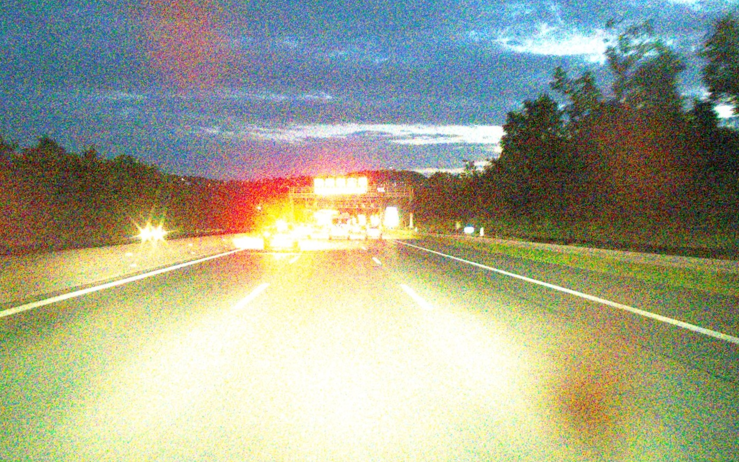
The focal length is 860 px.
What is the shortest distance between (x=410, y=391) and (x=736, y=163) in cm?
2745

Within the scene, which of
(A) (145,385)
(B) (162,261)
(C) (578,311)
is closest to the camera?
(A) (145,385)

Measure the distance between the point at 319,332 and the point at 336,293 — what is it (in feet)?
21.2

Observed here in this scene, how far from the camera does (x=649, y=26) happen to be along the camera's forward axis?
42.3 m

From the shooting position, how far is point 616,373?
9.07 meters

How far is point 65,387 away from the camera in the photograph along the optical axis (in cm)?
787

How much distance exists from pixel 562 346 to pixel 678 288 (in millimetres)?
11833

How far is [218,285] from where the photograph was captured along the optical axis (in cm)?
2046

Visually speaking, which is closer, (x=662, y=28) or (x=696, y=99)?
(x=696, y=99)

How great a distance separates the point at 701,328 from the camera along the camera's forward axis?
522 inches

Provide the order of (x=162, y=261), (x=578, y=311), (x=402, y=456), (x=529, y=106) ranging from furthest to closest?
(x=529, y=106) → (x=162, y=261) → (x=578, y=311) → (x=402, y=456)

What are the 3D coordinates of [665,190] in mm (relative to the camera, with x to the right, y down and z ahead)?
(13132, -1717, 38176)

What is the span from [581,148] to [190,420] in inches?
1768

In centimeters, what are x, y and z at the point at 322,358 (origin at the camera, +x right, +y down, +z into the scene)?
(-55, 141, 998)

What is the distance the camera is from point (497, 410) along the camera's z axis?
7177 mm

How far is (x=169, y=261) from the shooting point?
29829mm

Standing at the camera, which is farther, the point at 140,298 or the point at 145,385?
the point at 140,298

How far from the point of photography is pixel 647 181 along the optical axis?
3870 cm

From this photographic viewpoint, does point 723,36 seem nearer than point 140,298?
No

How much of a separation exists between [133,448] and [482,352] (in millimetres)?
5461

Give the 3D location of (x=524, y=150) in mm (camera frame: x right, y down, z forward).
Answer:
(11704, -5789, 64882)

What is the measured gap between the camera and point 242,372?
28.9 feet

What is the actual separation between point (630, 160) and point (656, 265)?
14433 mm
